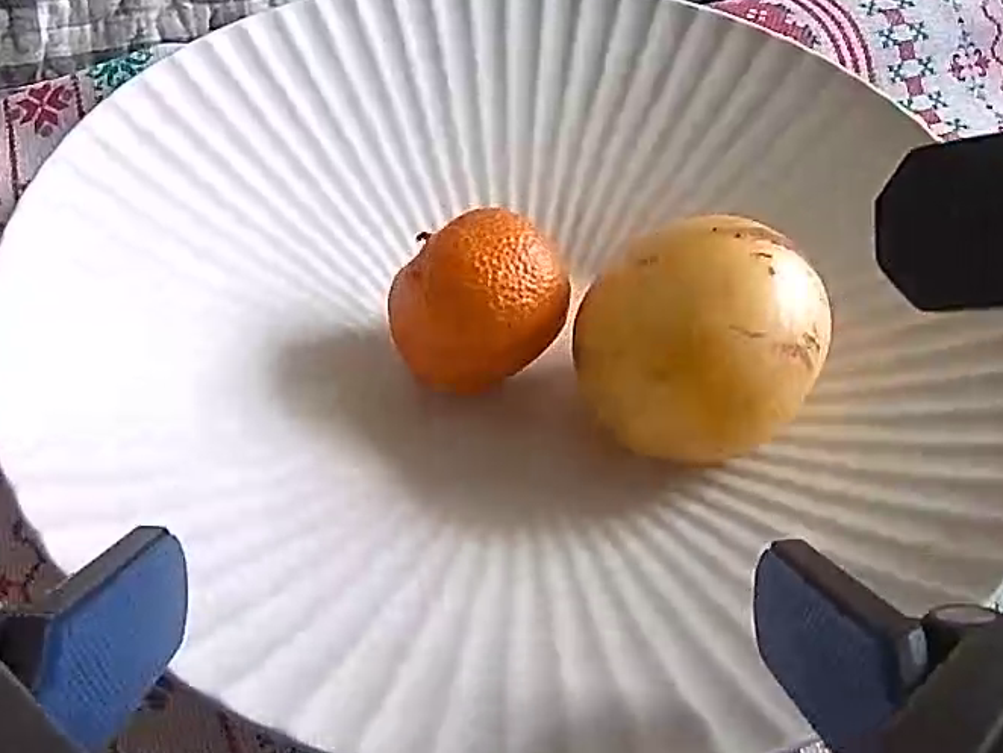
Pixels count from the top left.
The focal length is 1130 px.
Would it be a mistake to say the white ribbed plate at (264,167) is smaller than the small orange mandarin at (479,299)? yes
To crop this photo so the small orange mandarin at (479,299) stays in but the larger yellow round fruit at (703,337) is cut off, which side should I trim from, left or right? right
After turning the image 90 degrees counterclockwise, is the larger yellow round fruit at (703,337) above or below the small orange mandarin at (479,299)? above
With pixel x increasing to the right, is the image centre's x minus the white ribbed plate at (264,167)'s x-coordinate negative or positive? positive
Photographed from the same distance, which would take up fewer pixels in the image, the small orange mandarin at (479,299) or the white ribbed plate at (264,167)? the small orange mandarin
